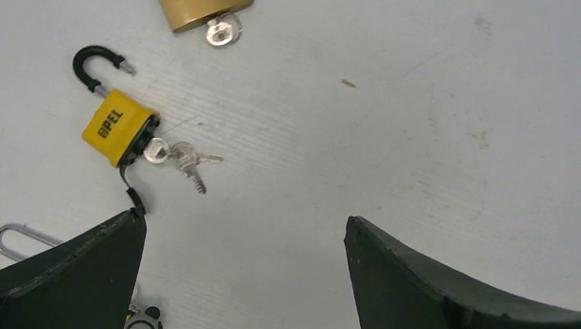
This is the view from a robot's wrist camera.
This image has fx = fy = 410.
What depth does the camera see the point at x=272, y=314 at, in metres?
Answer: I'd estimate 0.329 metres.
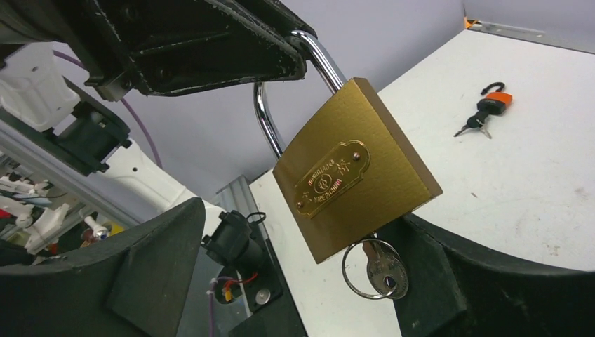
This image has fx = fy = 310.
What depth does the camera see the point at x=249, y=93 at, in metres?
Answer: I'd estimate 0.728 metres.
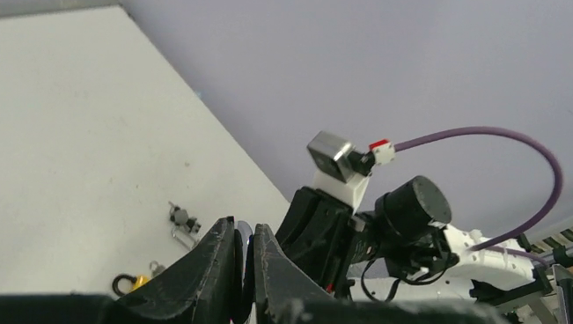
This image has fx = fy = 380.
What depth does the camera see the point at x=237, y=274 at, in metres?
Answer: I'd estimate 0.119 metres.
